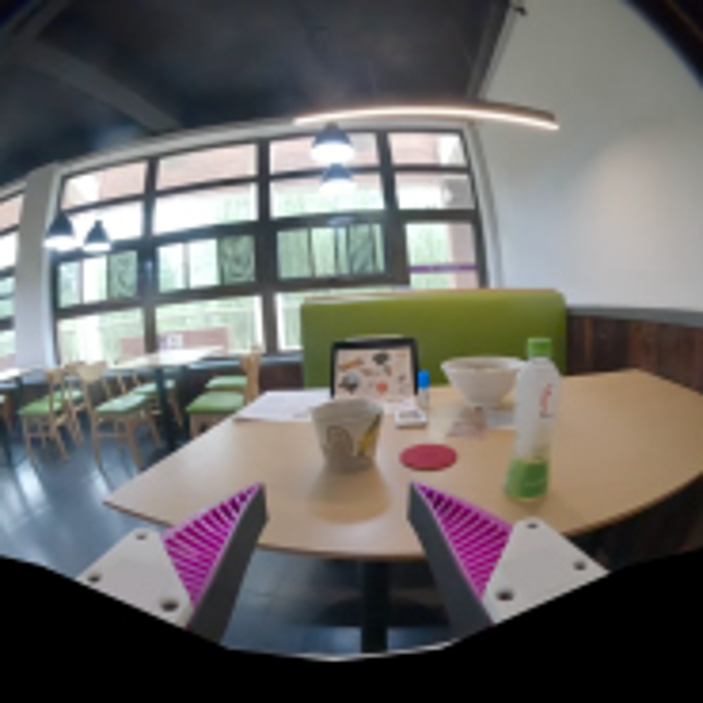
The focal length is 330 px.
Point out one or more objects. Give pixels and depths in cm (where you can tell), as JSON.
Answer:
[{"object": "small red disc", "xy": [427, 457], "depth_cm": 47.3}, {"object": "table", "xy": [632, 442]}, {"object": "green bottle", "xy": [530, 435], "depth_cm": 31.9}, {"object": "cup", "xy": [347, 431], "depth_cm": 42.4}, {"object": "green bench", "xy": [442, 321], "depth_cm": 141.7}]

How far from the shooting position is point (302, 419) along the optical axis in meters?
0.718

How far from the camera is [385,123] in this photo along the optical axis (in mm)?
2807

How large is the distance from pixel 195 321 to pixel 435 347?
2.709 metres

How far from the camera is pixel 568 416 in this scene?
56.5 cm

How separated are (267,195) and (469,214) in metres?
2.062

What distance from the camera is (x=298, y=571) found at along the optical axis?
1093mm

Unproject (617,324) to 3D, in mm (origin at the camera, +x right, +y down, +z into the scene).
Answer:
(1028, -110, 960)

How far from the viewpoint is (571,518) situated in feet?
0.844

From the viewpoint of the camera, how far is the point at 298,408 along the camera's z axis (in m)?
0.812

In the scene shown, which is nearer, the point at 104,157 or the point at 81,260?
the point at 104,157

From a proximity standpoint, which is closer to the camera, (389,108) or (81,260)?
(389,108)

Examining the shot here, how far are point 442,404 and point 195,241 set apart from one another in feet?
10.618

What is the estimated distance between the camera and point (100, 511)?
132.8 centimetres

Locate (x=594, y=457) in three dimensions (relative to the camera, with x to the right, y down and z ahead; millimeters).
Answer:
(366, 154, 375)

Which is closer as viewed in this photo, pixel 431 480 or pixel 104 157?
pixel 431 480

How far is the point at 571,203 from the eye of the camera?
1.421 metres

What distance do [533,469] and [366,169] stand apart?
3375 millimetres
